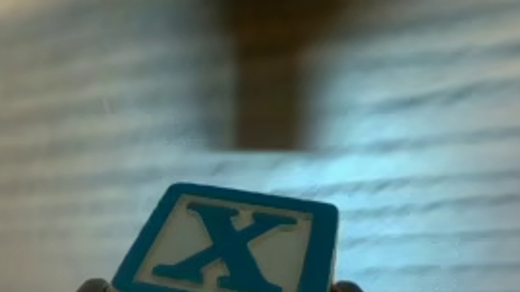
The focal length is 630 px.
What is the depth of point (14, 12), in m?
0.14
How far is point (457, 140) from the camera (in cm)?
13.2
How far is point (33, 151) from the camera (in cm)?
14.9
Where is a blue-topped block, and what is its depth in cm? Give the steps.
Position in the image: (231, 254)
Endpoints: (139, 233), (331, 269)
Span in pixels = √((331 - 139)² + (269 - 233)²) = 195 px
Physical span ≈ 2.8 cm
Depth = focal length · physical span / span in pixels = 630 · 2.8 / 195 = 9.0 cm
